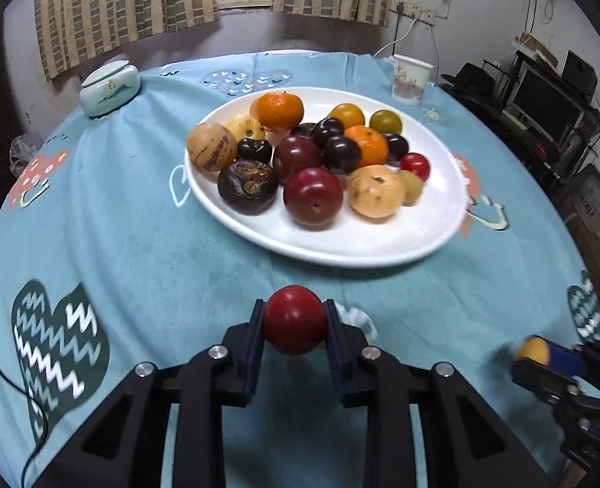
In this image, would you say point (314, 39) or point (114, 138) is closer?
point (114, 138)

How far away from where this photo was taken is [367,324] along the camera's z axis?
0.484 feet

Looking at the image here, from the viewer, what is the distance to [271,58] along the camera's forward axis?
0.422 m

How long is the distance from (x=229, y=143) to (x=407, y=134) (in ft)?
0.674

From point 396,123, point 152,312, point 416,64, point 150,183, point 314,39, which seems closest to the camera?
point 152,312

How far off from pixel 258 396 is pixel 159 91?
19.15 inches

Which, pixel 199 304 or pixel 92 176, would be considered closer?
pixel 199 304

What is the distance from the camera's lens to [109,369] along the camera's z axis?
0.361 ft

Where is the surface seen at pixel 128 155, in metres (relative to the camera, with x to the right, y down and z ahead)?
(-0.202, -0.105, 0.227)

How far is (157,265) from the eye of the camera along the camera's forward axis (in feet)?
0.514

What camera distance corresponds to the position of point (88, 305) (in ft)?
0.425

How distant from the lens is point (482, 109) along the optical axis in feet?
2.534

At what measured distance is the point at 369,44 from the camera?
2.687ft

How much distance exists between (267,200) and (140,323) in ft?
0.401

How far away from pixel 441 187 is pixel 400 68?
264 mm

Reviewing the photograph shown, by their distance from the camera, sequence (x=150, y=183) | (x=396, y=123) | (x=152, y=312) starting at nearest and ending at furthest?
(x=152, y=312) → (x=150, y=183) → (x=396, y=123)

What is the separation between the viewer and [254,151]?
187 mm

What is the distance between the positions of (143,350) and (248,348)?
93 millimetres

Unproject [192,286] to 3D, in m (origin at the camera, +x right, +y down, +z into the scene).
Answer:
(-0.071, 0.028, 0.151)

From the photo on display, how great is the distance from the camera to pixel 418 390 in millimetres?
65

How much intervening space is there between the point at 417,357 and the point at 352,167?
0.142 meters

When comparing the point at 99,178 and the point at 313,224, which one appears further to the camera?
the point at 99,178

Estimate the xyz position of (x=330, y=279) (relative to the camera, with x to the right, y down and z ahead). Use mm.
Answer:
(20, 23, 162)
